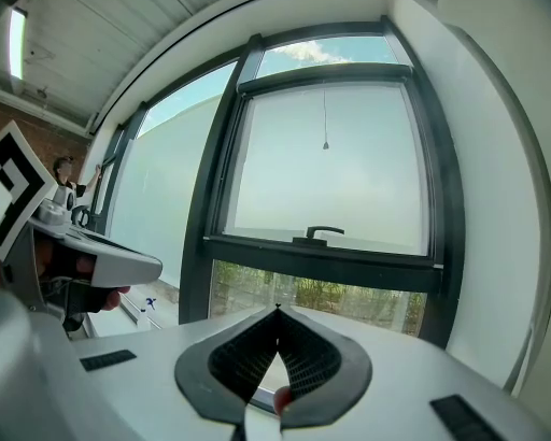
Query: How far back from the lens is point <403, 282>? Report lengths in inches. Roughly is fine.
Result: Close to 15 inches.
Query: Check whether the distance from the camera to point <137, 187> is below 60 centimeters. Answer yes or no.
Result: No
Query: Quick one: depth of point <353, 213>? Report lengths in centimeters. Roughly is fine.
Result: Depth: 52 centimeters.
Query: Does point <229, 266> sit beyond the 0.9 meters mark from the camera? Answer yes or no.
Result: No
